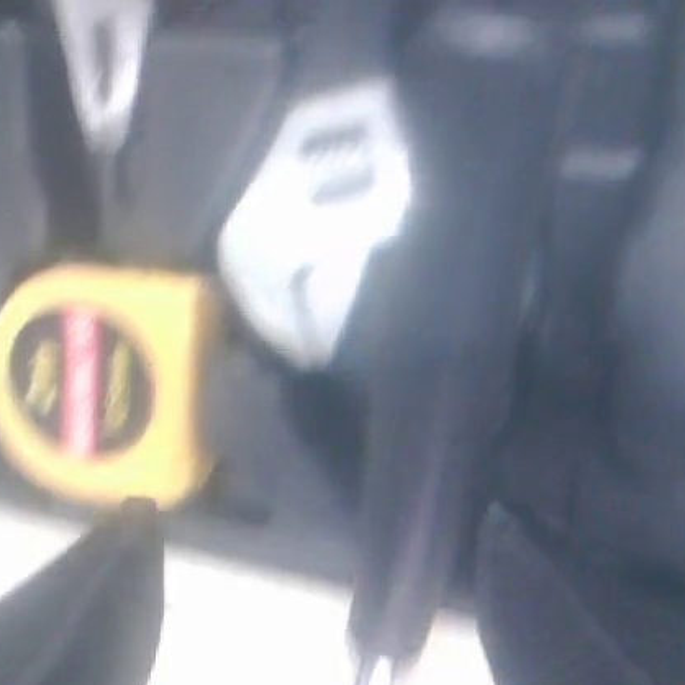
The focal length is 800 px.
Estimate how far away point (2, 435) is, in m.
0.21
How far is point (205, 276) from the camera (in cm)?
18.6
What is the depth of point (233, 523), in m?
0.20
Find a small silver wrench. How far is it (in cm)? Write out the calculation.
Position in the image: (322, 230)
Edges: (267, 151), (409, 207)
Size in the image = √((409 − 267)² + (207 − 151)²) = 153 px
Actual size ≈ 3.3 cm
Depth = focal length × actual size / size in the image = 800 × 3.3 / 153 = 17.3 cm
